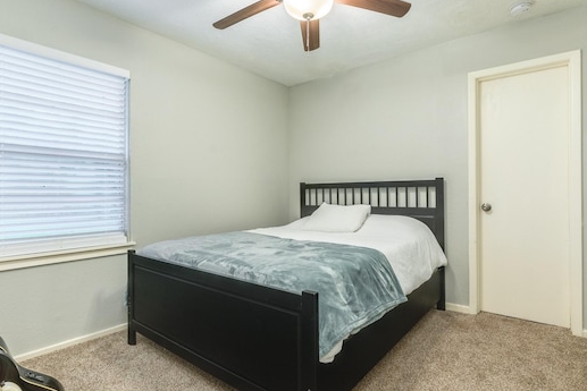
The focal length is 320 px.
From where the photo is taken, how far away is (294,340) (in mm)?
1425

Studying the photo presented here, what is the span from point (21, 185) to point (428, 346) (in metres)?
2.96

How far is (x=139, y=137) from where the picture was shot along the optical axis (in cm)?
268

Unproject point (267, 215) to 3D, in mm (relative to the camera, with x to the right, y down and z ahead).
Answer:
(-319, 247, 3943)

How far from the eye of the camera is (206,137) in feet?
10.6

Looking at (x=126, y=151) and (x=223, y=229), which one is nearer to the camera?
(x=126, y=151)

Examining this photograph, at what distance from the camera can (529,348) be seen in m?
2.24

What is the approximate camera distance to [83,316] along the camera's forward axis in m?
2.40

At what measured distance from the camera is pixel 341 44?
299cm

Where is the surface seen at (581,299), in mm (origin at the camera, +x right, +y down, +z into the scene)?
(2129, 770, 2404)

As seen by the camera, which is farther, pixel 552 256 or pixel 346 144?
pixel 346 144

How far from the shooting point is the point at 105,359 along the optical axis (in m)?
2.13

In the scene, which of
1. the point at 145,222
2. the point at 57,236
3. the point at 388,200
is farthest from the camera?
the point at 388,200

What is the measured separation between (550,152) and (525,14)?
3.60 ft

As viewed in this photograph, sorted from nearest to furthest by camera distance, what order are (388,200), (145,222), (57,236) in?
(57,236) → (145,222) → (388,200)

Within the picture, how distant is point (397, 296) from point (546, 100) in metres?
2.07

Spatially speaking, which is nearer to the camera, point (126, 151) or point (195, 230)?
point (126, 151)

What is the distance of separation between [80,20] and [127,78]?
0.48 meters

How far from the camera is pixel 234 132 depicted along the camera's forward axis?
3.51 metres

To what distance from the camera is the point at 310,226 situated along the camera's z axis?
315 cm

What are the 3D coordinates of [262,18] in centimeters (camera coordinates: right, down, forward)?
(-24, -140, 254)

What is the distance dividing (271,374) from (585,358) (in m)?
2.07

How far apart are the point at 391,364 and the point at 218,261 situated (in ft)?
4.13
